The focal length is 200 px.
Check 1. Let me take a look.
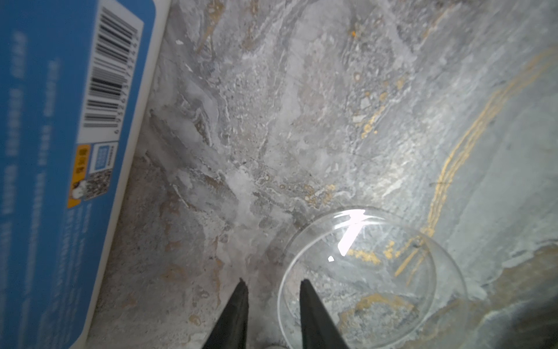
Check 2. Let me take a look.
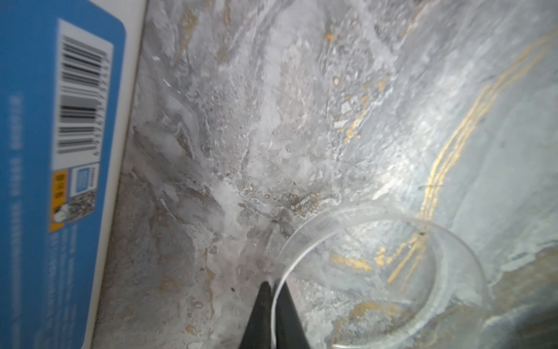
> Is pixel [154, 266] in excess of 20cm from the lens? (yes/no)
no
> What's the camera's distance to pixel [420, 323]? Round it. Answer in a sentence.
Looking through the camera, pixel [420, 323] is about 11cm away.
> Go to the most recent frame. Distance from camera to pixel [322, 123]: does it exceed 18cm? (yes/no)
no
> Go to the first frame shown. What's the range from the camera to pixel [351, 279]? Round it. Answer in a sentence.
Pixel [351, 279] is at a depth of 11cm.
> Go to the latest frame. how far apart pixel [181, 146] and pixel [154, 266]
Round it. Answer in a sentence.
Pixel [154, 266] lies at a distance from pixel [181, 146] of about 8cm.
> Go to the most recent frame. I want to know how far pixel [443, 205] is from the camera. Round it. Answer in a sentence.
Looking through the camera, pixel [443, 205] is about 10cm away.
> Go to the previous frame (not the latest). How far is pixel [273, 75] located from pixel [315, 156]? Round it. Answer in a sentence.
The real-world distance between pixel [273, 75] and pixel [315, 156] is approximately 4cm.
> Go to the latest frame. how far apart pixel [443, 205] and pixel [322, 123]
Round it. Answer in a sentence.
In the real scene, pixel [443, 205] and pixel [322, 123] are separated by 7cm, point to point.
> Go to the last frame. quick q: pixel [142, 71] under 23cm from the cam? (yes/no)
yes
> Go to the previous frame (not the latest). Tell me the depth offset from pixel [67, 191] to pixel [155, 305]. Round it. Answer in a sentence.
The depth of pixel [155, 305] exceeds that of pixel [67, 191] by 6cm.
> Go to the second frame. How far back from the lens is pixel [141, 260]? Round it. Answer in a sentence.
Pixel [141, 260] sits 13cm from the camera.
